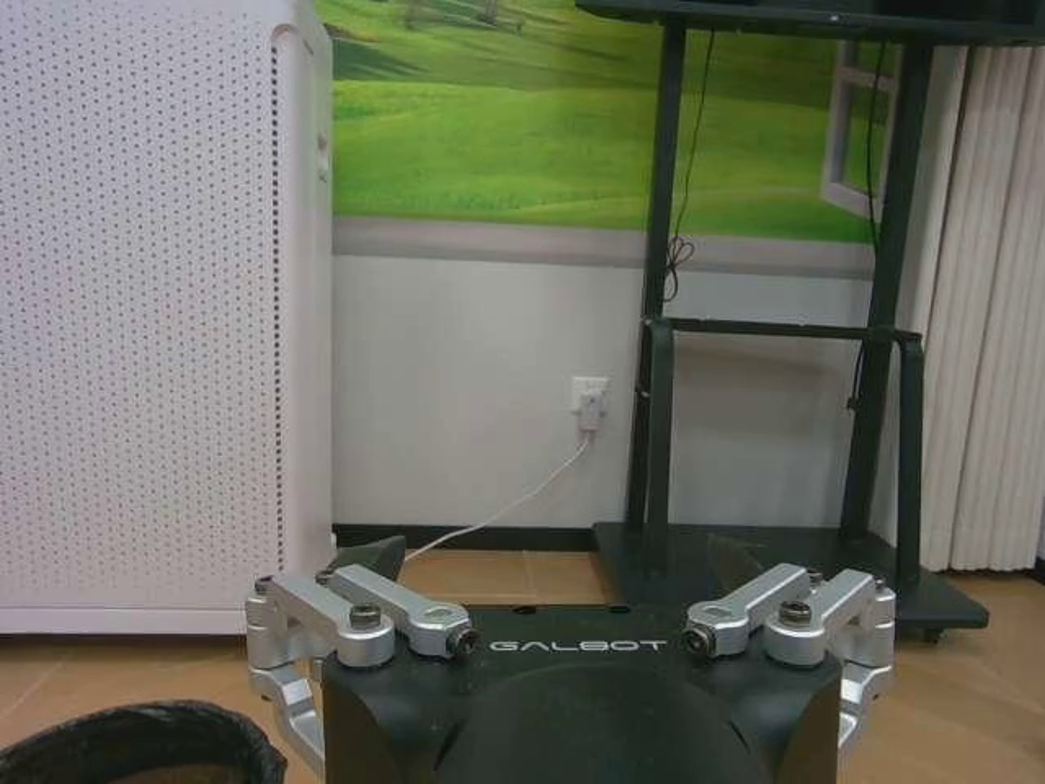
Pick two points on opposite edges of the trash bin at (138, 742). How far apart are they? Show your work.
Actual size ≈ 18.8 cm
Opposite edges: (20, 742), (268, 742)
Apparent size = 268 - 20 = 248 px
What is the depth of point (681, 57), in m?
1.262
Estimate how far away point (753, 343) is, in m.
1.483
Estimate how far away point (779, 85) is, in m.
1.403
